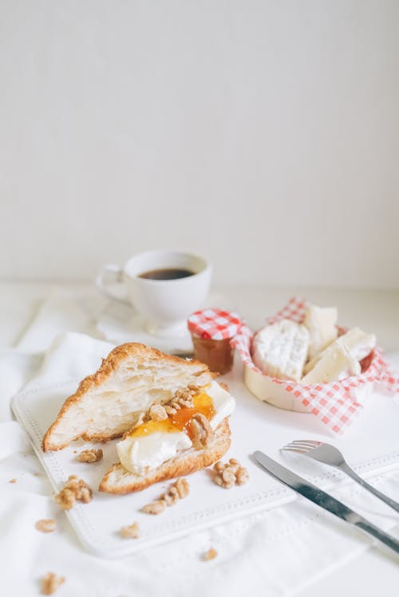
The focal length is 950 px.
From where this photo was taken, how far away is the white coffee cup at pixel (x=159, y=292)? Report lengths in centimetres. about 92.3 centimetres
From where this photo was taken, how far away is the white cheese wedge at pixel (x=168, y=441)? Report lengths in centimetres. about 74.2 centimetres
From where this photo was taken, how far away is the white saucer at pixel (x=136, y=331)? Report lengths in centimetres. about 96.0 centimetres
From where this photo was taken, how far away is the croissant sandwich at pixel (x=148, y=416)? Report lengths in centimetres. about 77.3 centimetres
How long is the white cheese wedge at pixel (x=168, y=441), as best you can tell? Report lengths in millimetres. about 100 millimetres
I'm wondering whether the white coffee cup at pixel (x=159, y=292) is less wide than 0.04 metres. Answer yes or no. no
